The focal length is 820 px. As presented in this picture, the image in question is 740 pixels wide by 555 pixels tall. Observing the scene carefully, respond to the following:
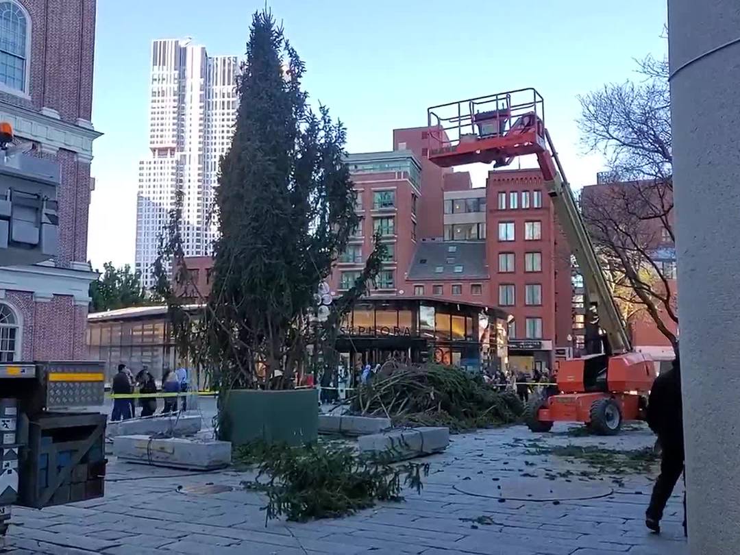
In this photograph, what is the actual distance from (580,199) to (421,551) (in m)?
25.4

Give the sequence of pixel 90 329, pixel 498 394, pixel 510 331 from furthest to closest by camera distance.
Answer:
1. pixel 510 331
2. pixel 90 329
3. pixel 498 394

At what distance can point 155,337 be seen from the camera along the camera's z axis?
4582 centimetres

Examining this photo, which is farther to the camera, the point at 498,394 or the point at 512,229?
the point at 512,229

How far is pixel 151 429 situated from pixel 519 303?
175 ft

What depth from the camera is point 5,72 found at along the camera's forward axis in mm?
27425

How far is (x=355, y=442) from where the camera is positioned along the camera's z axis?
15693 mm

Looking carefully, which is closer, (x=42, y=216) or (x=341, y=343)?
(x=42, y=216)

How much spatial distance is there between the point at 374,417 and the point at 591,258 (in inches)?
234

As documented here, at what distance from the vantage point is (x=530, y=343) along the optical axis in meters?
65.1

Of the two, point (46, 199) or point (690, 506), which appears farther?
point (46, 199)

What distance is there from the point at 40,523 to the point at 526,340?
5917 cm

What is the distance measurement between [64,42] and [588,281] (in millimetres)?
21017

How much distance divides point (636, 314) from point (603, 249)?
49.8ft

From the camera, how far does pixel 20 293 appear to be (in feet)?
88.3

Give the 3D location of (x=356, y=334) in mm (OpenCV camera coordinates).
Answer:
(-779, 3335, 47651)

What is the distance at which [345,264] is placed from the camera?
224ft

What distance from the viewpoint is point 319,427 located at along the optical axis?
1779cm

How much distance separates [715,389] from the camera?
350 cm

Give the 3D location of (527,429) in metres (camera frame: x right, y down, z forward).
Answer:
(3.92, 3.79, 20.34)

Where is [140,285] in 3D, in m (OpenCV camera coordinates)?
(-19.31, 0.66, 68.68)

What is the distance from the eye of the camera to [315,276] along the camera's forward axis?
14608 millimetres

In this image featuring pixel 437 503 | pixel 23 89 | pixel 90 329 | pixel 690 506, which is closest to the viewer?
pixel 690 506
